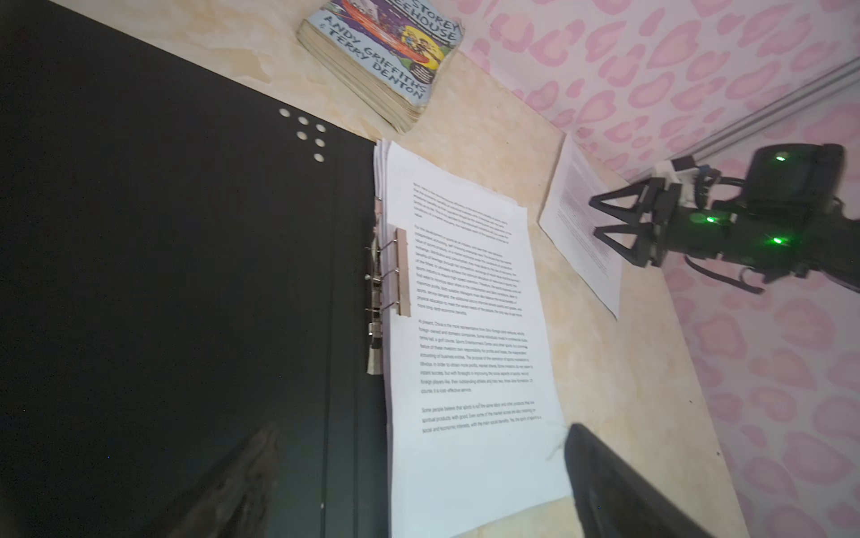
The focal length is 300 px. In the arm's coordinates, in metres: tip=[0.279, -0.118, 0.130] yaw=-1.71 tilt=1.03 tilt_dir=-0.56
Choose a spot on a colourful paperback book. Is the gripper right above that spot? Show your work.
Colourful paperback book: pixel (386, 61)
Going straight down, the gripper lands at: (307, 430)
Gap right in the image: about 0.025 m
Gap up in the image: about 0.312 m
Image right, in the arm's axes = (cos(yaw), sin(yaw)) = (cos(-1.71), sin(-1.71)) = (-0.139, -0.990)
Image up, in the arm's axes = (-sin(yaw), cos(yaw)) = (0.990, -0.139)
Move = gap right * image right + gap up * image up = 0.025 * (-0.139, -0.990) + 0.312 * (0.990, -0.139) = (0.305, -0.068) m
Goal = tip + move = (0.279, -0.118) + (0.305, -0.068) = (0.584, -0.186) m
Distance to move = sqrt(0.305^2 + (-0.068)^2) = 0.312 m
Lined up (within 0.02 m)? 0.312 >= 0.02, so no
